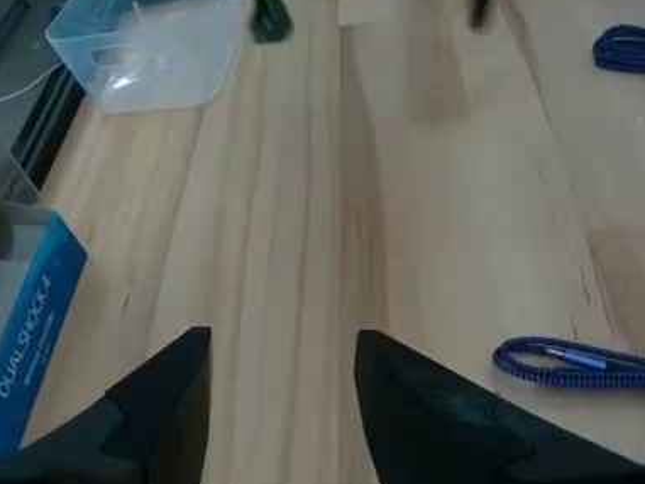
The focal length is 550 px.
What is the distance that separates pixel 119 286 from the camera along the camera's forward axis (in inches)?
13.84

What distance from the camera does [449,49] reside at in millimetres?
462

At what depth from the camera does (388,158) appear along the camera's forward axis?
39.2cm

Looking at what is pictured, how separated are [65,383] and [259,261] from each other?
0.463ft

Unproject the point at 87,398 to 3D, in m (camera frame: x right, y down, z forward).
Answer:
(-0.137, 0.091, 0.301)

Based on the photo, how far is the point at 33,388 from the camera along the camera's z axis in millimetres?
301

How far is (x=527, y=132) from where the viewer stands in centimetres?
39.0

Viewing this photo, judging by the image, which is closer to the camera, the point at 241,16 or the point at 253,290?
the point at 253,290

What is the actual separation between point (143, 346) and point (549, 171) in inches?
10.77

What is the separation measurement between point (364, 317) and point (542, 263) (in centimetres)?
10.2

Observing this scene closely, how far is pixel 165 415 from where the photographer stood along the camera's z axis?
0.066 m

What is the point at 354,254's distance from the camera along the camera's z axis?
1.124ft

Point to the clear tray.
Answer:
[143, 31]

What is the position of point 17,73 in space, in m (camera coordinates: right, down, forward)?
(-1.349, -0.752, 2.286)

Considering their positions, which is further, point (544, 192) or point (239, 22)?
point (239, 22)

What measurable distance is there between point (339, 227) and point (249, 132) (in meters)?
0.128

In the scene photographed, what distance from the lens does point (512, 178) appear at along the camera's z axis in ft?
1.198
